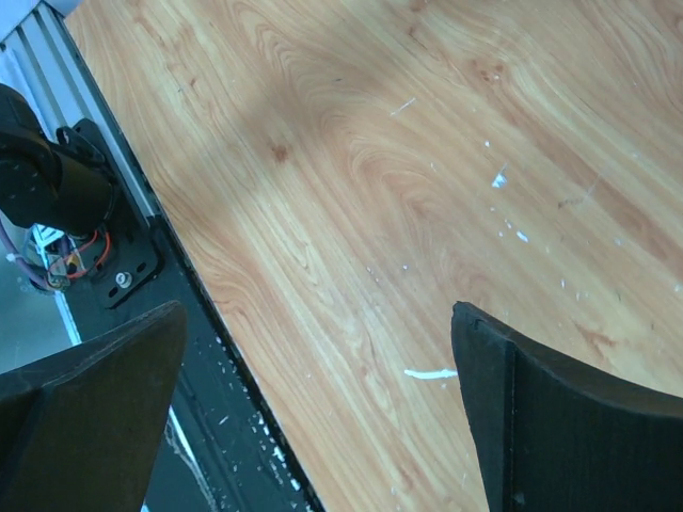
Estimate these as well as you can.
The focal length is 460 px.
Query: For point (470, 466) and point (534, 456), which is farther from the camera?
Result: Point (470, 466).
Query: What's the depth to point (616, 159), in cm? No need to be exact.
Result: 29 centimetres.
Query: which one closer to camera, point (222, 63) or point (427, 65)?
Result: Point (427, 65).
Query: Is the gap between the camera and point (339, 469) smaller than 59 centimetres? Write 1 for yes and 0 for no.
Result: 1
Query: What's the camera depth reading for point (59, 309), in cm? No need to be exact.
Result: 43 centimetres.
